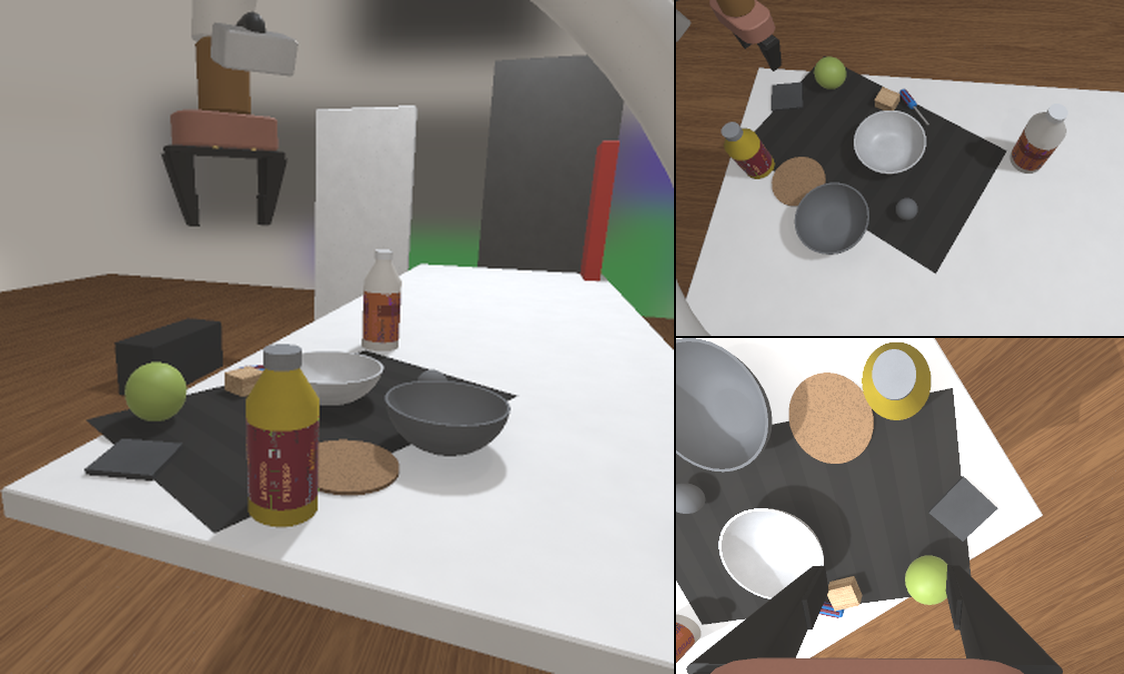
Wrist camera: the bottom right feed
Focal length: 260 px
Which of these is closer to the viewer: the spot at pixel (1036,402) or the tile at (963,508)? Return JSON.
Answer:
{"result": "tile at (963,508)"}
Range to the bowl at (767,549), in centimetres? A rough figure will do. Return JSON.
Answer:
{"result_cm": 38}
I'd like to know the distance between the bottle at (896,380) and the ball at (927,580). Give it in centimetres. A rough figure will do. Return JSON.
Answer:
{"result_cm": 23}
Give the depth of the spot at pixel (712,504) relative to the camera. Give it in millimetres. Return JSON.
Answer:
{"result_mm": 361}
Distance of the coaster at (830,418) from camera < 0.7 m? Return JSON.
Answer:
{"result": true}
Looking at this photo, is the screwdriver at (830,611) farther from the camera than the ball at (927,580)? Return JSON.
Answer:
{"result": true}
